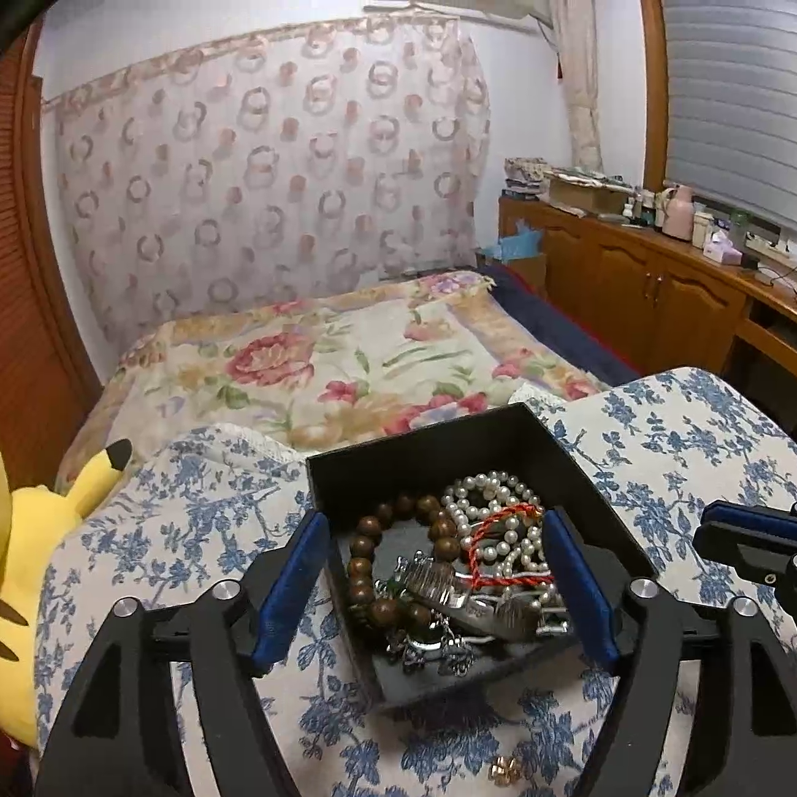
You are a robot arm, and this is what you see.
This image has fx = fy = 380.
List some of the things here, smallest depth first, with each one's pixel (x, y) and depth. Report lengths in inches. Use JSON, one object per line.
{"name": "brown wooden bead bracelet", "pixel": [384, 613], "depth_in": 5.8}
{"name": "silver hair comb", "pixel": [437, 585], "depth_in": 6.4}
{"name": "red braided cord", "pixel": [478, 581], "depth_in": 6.8}
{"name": "black open box", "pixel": [346, 483], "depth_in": 7.8}
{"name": "white pearl necklace", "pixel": [470, 500], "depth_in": 8.8}
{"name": "floral bedspread", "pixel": [324, 374], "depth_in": 34.5}
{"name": "pink thermos bottle", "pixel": [678, 222], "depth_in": 46.6}
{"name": "cardboard box", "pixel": [591, 200], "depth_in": 53.9}
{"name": "blue plastic bag", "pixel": [525, 244], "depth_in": 67.1}
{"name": "cardboard box", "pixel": [533, 271], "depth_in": 69.0}

